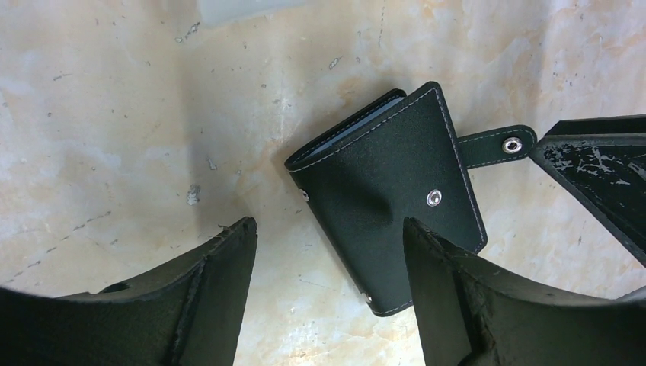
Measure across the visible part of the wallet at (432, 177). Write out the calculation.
Physical size ≈ 11.6 cm
Opposite edges: (331, 241), (516, 125)
Size in pixels = √((516 - 331)² + (241 - 125)²) = 218 px
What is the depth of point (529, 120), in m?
0.220
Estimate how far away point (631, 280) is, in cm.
35.2
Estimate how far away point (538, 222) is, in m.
0.253
